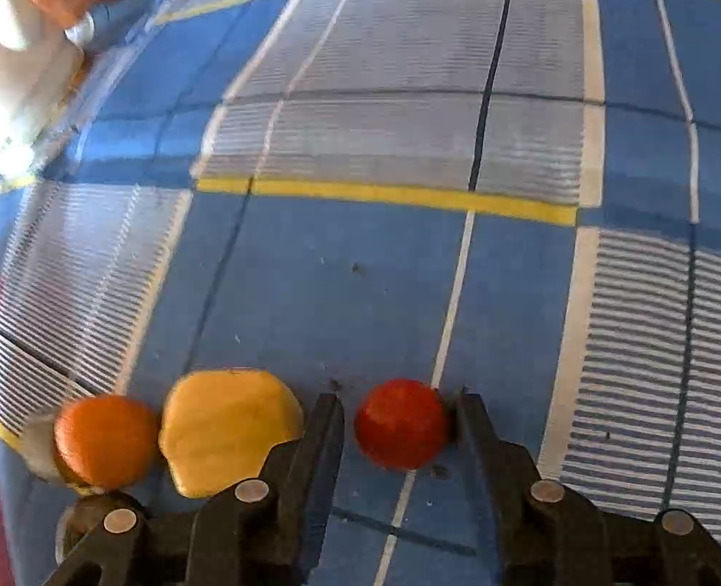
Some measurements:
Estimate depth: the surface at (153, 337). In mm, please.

179 millimeters

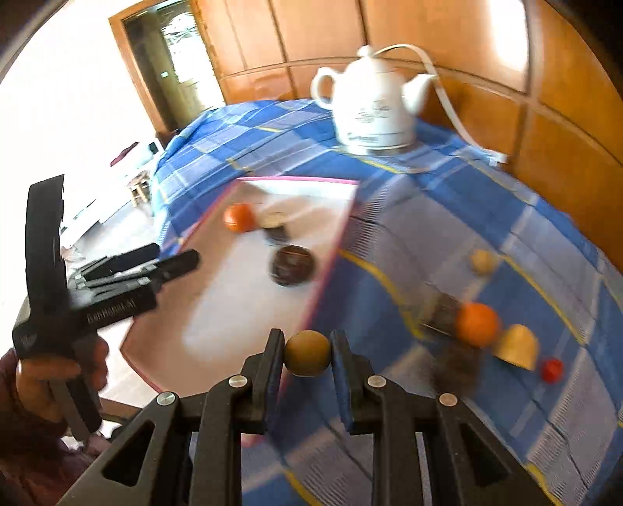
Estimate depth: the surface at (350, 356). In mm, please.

95 millimeters

